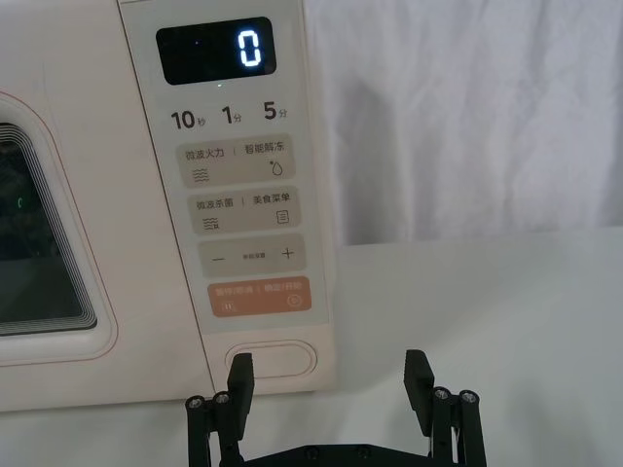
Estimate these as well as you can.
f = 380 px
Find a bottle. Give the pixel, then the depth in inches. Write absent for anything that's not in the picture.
absent

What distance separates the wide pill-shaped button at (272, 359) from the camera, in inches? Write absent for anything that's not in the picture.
It's roughly 9.4in from the lens.

